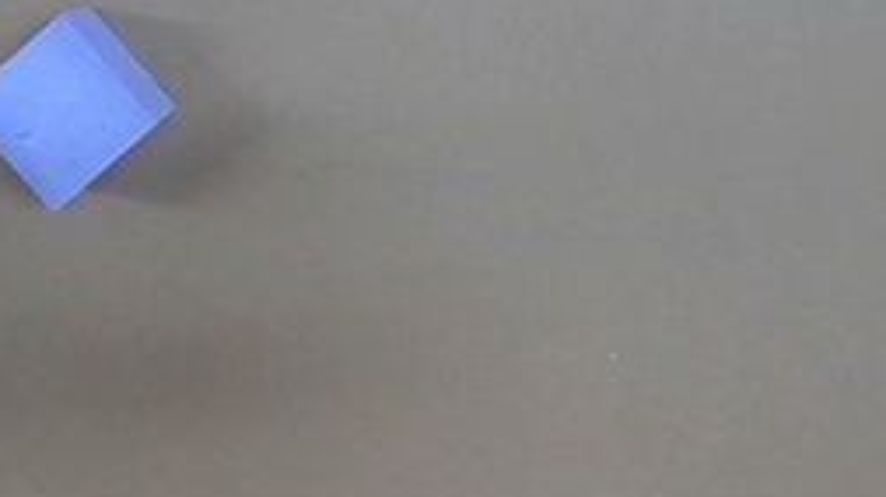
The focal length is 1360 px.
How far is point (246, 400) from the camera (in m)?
0.65
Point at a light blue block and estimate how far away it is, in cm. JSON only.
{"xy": [68, 106], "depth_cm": 56.2}
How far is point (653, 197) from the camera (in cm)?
63.3
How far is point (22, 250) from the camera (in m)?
0.64
